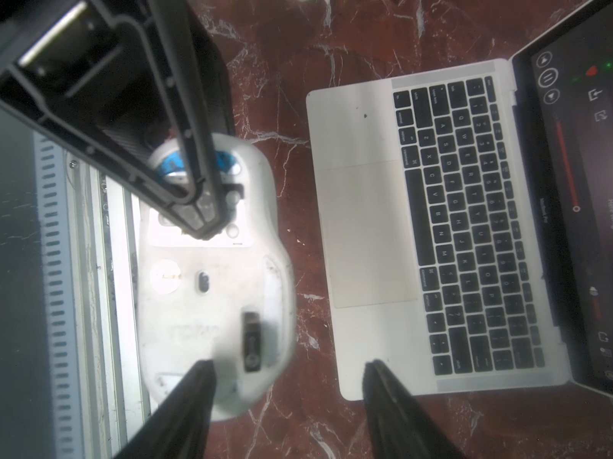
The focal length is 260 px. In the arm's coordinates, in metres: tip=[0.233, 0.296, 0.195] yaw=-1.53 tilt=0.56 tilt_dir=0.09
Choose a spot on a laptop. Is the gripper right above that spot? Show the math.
Laptop: pixel (489, 169)
Where the gripper would land: (288, 371)
Gap right in the picture ≈ 0.197 m
Gap up in the picture ≈ 0.121 m
Picture right, in the arm's axes = (cos(yaw), sin(yaw)) = (cos(-1.53), sin(-1.53)) = (0.041, -0.999)
Picture up, in the arm's axes = (-sin(yaw), cos(yaw)) = (0.999, 0.041)
Move = gap right * picture right + gap up * picture up = 0.197 * (0.041, -0.999) + 0.121 * (0.999, 0.041) = (0.129, -0.192) m
Target = tip + move = (0.233, 0.296) + (0.129, -0.192) = (0.362, 0.104) m
Distance to move = sqrt(0.129^2 + (-0.192)^2) = 0.231 m
Lined up (within 0.02 m)? 0.231 >= 0.02, so no
